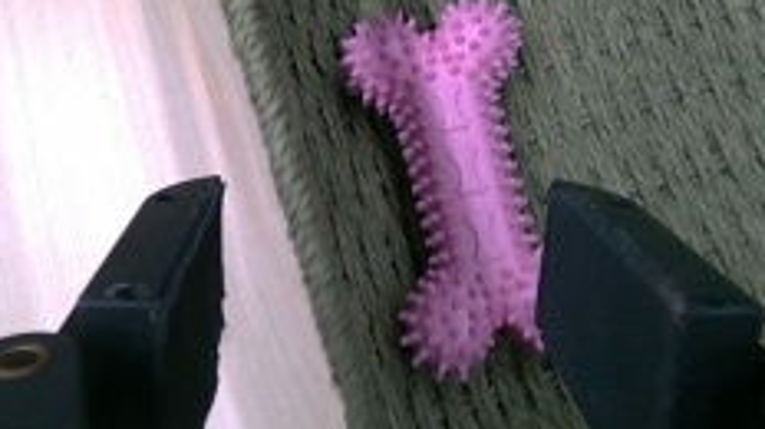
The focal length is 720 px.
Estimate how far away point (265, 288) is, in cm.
25.0
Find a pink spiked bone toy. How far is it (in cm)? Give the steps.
Location: (423, 74)
Endpoints: (429, 35), (494, 338)
Span in pixels = √((494 - 429)² + (338 - 35)²) = 310 px
Real span ≈ 9.6 cm
Distance = focal length × real span / span in pixels = 720 × 9.6 / 310 = 22.3 cm
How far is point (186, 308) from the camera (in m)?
0.080
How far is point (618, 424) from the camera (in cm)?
8.1
